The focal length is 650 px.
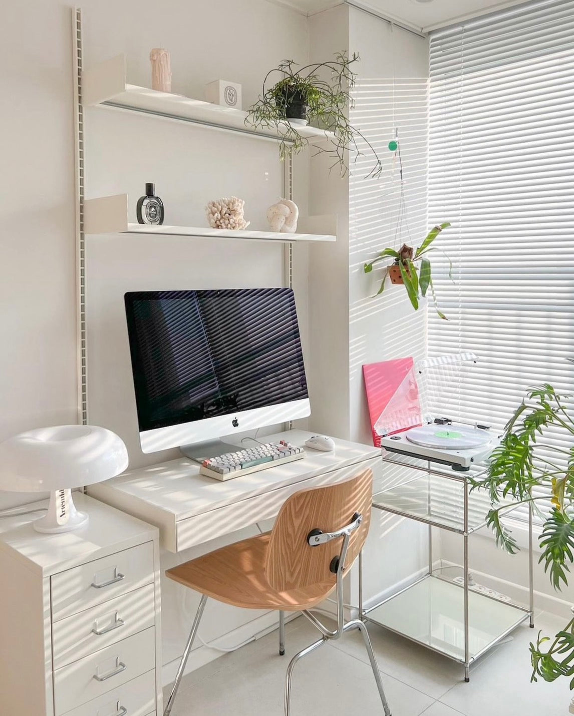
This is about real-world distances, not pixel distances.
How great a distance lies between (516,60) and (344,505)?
6.50ft

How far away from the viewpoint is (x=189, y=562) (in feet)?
6.88

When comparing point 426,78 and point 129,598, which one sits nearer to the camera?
point 129,598

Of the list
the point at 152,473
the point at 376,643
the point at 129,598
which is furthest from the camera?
the point at 376,643

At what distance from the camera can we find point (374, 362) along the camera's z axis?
9.09 ft

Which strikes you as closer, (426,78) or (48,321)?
(48,321)

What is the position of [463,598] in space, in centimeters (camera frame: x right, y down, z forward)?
(72, 97, 263)

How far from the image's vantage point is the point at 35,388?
1.93m

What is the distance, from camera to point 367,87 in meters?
2.64

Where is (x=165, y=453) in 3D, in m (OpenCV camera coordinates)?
(-0.42, 0.33, 2.26)

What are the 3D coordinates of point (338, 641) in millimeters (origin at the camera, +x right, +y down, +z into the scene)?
(200, 1107, 2537)

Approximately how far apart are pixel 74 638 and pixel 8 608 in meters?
0.23

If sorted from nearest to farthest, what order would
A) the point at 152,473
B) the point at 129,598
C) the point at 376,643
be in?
1. the point at 129,598
2. the point at 152,473
3. the point at 376,643

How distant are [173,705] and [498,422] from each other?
1711 millimetres

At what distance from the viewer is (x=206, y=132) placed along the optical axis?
233 centimetres

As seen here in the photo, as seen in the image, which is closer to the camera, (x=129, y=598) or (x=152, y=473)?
(x=129, y=598)

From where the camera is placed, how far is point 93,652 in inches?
63.4

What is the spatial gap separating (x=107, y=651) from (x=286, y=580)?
496 mm

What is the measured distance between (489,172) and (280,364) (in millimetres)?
1274

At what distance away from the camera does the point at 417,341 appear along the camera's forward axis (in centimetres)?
301

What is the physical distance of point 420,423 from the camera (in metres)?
2.88

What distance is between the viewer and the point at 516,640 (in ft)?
8.27

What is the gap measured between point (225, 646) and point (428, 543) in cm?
108
